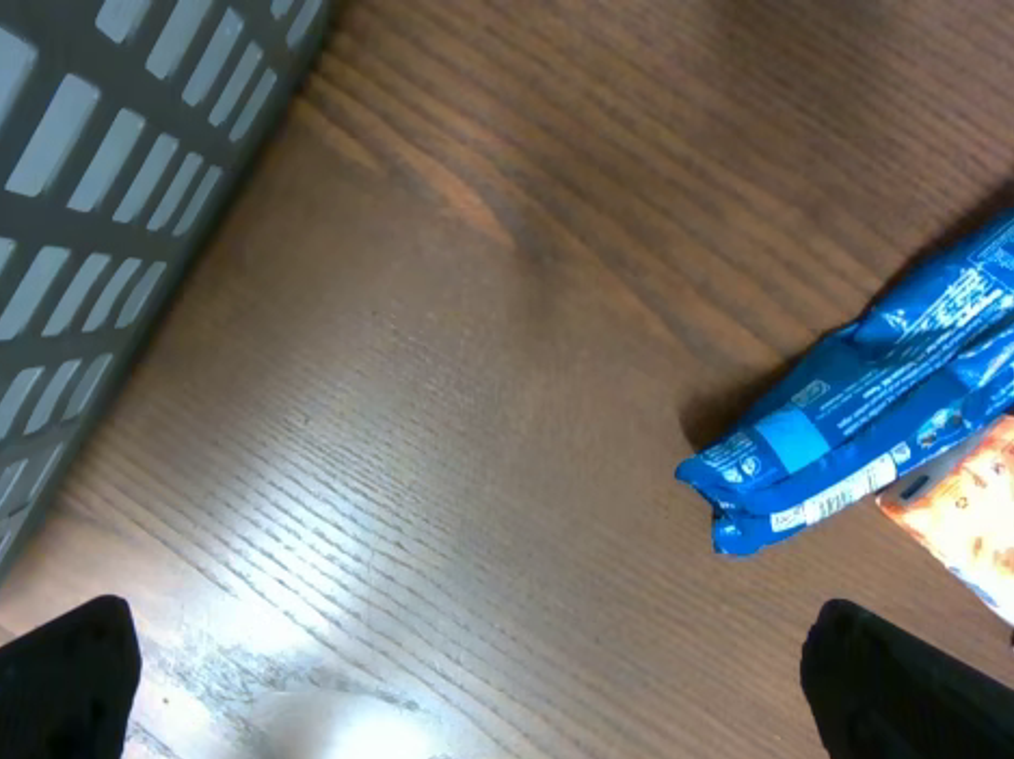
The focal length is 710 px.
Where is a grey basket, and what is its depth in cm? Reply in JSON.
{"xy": [16, 139], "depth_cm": 13.2}
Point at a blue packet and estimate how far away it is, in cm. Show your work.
Location: (904, 381)
Endpoints: (874, 308), (968, 432)
Size in pixels = √((968 - 874)² + (432 - 308)²) = 156 px
Physical size ≈ 5.6 cm
Distance from the camera = focal length × physical size / size in pixels = 710 × 5.6 / 156 = 25.5 cm
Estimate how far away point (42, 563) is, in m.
0.297
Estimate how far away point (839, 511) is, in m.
0.283
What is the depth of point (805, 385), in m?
0.263
